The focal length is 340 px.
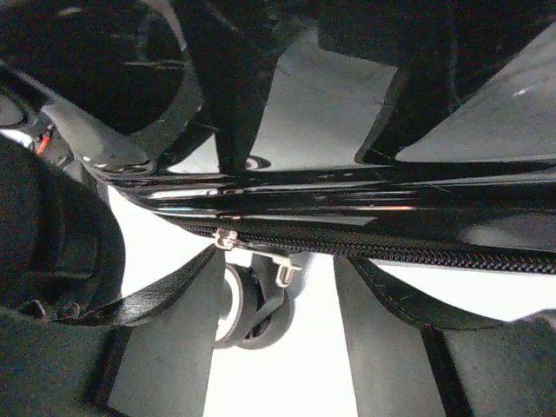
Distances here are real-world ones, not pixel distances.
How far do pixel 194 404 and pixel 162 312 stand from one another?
4.0 cm

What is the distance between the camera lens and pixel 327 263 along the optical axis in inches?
9.54

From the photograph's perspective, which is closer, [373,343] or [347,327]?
[373,343]

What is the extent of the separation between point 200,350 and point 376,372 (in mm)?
52

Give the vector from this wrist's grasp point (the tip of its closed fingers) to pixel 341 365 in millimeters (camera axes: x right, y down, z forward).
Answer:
(38, 85, 65)

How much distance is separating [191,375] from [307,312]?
15.2 centimetres

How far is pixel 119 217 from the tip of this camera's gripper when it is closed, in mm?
289

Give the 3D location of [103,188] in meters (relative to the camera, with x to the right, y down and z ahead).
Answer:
(-0.216, -0.019, 0.407)

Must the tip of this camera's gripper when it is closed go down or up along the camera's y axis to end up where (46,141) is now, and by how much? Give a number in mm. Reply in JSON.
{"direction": "up", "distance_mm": 109}

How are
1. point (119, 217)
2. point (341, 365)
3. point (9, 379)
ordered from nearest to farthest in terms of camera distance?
point (9, 379), point (341, 365), point (119, 217)

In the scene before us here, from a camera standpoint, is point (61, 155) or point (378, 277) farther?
point (61, 155)

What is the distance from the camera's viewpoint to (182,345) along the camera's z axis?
86mm

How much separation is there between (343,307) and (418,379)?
6.6cm

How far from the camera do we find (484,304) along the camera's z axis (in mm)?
185

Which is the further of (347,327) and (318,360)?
(318,360)

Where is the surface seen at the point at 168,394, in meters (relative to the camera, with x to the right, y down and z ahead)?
(-0.027, 0.044, 0.078)

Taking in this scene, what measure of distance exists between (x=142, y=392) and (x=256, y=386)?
0.19 m

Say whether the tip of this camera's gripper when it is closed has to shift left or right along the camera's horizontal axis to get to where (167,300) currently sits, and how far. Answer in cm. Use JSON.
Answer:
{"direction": "left", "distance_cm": 2.8}

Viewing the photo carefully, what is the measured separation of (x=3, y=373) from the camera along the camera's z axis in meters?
0.04

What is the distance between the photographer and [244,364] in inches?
9.75

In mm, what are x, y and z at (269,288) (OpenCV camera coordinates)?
(-9, 54, 221)

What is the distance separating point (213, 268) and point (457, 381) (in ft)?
0.29

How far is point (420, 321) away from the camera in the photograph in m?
0.06

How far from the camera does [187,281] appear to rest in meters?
0.10

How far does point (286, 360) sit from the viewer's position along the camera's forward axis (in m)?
0.23

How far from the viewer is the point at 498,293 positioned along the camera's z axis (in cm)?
18.4

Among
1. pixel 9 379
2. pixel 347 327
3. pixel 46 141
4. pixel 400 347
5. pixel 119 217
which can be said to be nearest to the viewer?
pixel 9 379
